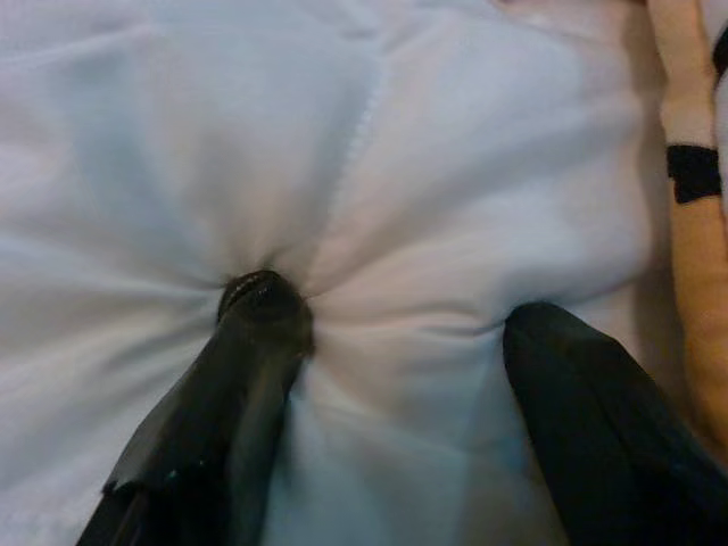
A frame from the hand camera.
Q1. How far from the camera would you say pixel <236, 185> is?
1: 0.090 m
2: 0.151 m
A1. 1

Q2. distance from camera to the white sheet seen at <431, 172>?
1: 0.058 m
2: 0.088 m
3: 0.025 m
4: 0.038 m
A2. 2

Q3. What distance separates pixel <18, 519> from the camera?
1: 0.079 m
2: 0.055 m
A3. 1

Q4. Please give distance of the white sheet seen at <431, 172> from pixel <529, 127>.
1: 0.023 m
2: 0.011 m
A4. 1

